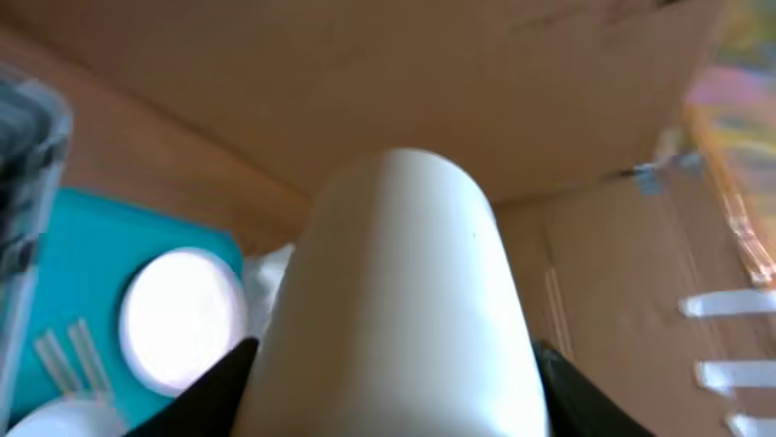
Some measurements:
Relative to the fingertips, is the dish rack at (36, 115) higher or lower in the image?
higher
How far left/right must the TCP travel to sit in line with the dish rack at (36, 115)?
32.3 centimetres left
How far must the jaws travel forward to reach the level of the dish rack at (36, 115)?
about 29.1 centimetres
